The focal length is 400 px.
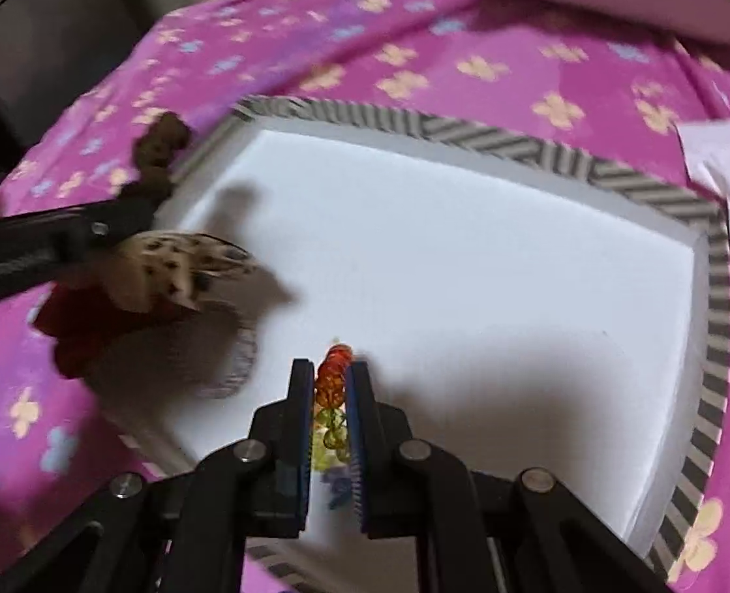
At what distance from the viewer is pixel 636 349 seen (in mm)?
156

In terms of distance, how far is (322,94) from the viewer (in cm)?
31.3

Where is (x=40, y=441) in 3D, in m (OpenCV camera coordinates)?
(-0.215, 0.105, 0.192)

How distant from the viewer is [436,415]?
0.164 meters

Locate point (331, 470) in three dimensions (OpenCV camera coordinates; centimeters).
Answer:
(-1.3, 7.4, 15.8)

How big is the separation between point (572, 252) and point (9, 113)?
130.3 centimetres

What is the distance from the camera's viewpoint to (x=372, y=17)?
1.284 ft

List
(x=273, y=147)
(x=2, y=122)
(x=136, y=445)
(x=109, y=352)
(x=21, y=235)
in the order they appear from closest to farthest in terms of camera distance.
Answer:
(x=21, y=235)
(x=136, y=445)
(x=109, y=352)
(x=273, y=147)
(x=2, y=122)

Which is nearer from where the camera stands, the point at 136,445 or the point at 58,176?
the point at 136,445

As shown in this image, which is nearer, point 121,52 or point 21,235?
point 21,235

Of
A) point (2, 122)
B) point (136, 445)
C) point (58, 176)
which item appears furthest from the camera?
point (2, 122)

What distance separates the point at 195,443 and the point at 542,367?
167 mm

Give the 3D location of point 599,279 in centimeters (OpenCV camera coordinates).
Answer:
(11.9, -0.7, 17.7)

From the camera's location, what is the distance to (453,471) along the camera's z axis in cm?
7.0

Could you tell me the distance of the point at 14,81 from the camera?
66.6cm

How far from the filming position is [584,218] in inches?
7.67

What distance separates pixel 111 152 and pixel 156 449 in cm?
36.0

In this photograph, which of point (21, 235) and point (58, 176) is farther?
point (58, 176)

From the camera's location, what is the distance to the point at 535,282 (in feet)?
0.605

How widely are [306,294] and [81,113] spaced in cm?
55.9

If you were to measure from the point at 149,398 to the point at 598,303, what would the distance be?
24.0 cm

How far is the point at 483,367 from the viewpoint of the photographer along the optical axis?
0.170 metres

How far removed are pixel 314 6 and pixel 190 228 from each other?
1.378ft
